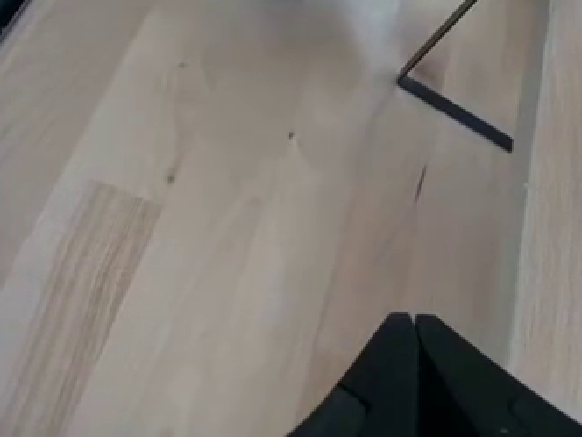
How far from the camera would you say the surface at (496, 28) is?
17.1 in
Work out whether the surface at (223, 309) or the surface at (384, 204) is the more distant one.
The surface at (384, 204)
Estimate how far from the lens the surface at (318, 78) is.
13.8 in
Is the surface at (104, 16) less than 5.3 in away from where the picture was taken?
No
